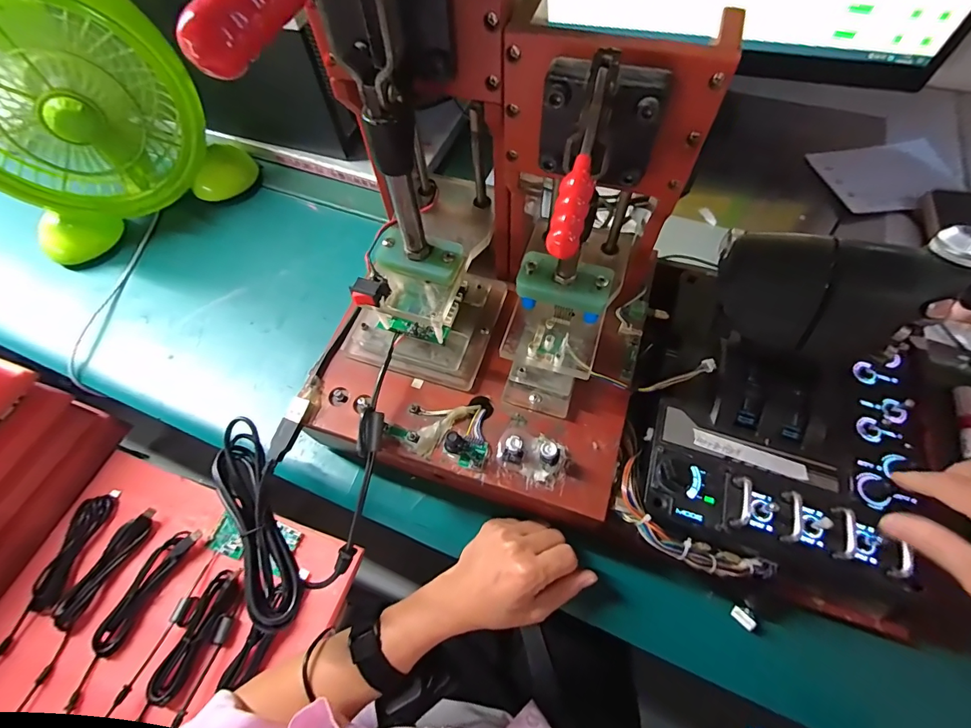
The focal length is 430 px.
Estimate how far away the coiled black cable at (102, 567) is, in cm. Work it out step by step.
Endpoints: (152, 509), (55, 626)
True size ≈ 20.8 cm
Apparent size = sqrt((152 - 55)^2 + (626 - 509)^2) = 152 px
Depth = focal length * true size / apparent size = 430 * 20.8 / 152 = 58.8 cm
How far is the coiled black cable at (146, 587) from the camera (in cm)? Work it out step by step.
Endpoints: (187, 532), (95, 658)
True size ≈ 20.5 cm
Apparent size = sqrt((187 - 95)^2 + (658 - 532)^2) = 156 px
Depth = focal length * true size / apparent size = 430 * 20.5 / 156 = 56.5 cm
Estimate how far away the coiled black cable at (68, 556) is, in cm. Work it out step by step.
Endpoints: (112, 491), (35, 613)
True size ≈ 20.0 cm
Apparent size = sqrt((112 - 35)^2 + (613 - 491)^2) = 144 px
Depth = focal length * true size / apparent size = 430 * 20.0 / 144 = 59.7 cm
